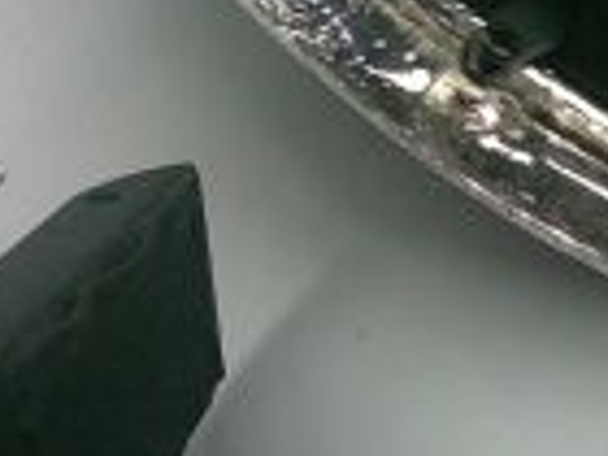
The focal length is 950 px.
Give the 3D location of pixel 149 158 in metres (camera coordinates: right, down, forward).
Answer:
(-0.019, -0.009, 0.128)

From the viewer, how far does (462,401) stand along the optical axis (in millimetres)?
110

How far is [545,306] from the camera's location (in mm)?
117

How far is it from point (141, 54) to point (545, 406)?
0.238 feet

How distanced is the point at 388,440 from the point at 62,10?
0.075 m

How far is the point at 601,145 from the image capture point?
0.315 ft

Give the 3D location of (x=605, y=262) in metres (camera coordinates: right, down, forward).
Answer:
(0.031, 0.004, 0.094)

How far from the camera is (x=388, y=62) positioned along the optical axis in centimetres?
9.8

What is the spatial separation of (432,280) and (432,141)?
0.092 feet

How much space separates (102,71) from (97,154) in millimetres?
13

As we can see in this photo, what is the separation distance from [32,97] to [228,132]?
2.5 cm

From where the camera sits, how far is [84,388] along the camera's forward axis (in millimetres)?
78

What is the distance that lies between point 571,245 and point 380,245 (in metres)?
0.033

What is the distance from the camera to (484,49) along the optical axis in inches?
3.88

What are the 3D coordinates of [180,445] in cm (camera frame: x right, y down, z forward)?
(-1.2, 2.2, 9.8)

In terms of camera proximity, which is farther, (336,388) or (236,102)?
(236,102)

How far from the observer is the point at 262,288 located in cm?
11.9

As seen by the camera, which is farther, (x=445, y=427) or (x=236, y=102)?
(x=236, y=102)

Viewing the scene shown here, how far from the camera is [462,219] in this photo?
0.406 feet

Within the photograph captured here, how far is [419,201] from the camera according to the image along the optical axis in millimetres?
125

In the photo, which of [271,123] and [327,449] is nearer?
[327,449]
